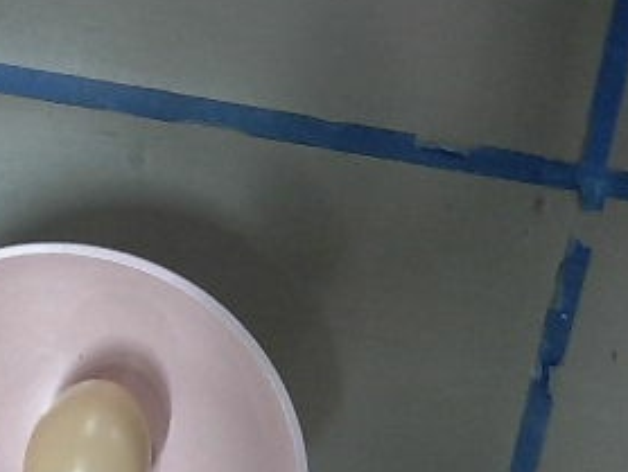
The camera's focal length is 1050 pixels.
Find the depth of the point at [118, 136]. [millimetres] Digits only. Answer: 364
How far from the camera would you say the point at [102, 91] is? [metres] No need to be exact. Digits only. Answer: 0.36
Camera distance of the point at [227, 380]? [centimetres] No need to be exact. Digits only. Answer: 35
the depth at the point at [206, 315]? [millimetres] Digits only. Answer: 315
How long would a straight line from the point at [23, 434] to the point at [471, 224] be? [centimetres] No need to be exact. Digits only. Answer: 18
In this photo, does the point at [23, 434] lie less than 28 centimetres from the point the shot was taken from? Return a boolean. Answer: false
